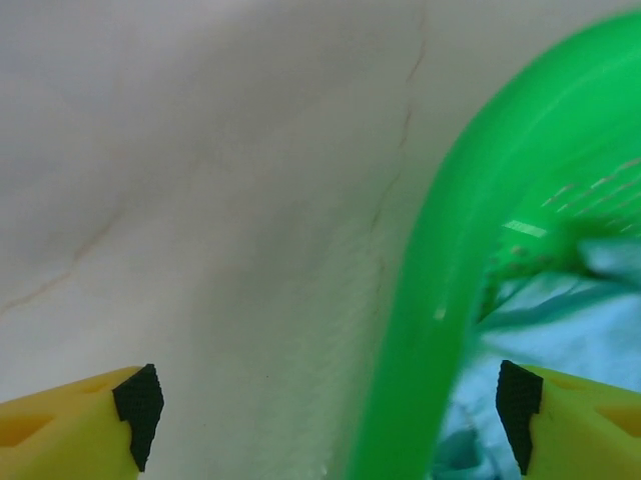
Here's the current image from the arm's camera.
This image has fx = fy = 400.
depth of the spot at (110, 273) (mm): 155
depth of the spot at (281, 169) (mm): 160
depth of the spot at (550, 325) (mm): 152
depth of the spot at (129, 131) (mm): 154
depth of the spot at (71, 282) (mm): 153
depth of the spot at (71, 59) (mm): 151
